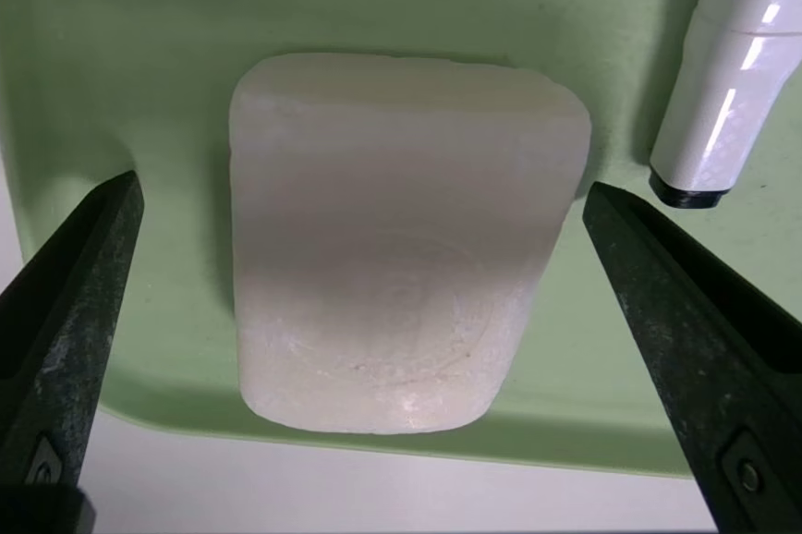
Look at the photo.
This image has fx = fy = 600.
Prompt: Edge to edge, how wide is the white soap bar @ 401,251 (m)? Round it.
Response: 0.06 m wide.

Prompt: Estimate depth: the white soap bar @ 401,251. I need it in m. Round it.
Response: I'd estimate 0.11 m.

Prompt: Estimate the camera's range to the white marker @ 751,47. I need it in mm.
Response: Its depth is about 96 mm.

